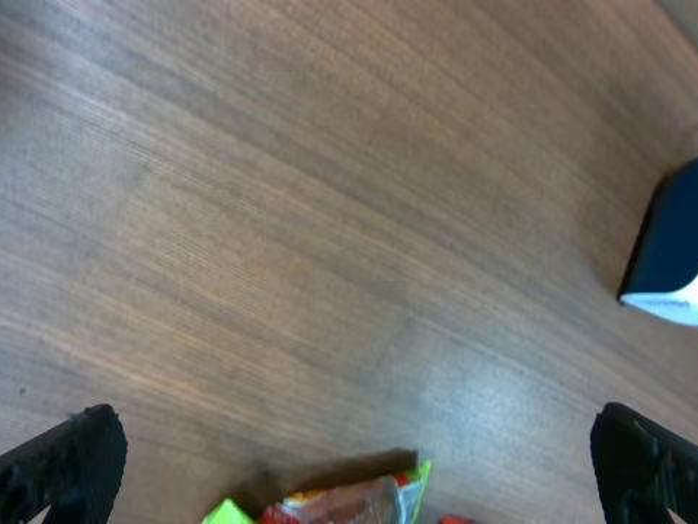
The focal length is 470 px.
> Please report the distance between the lens and the surface at (x=199, y=253). Reply in plain English.
From the look of it, the surface at (x=199, y=253) is 24.2 cm from the camera.
> I need the actual distance from the surface at (x=199, y=253) to the surface at (x=352, y=48), not the on-screen one. Reply in plain English.
Going straight from the surface at (x=199, y=253) to the surface at (x=352, y=48) covers 13.8 cm.
> how far the surface at (x=368, y=446) from the surface at (x=99, y=95)
Reply in plain English.
The segment joining the surface at (x=368, y=446) and the surface at (x=99, y=95) has a length of 23.7 cm.
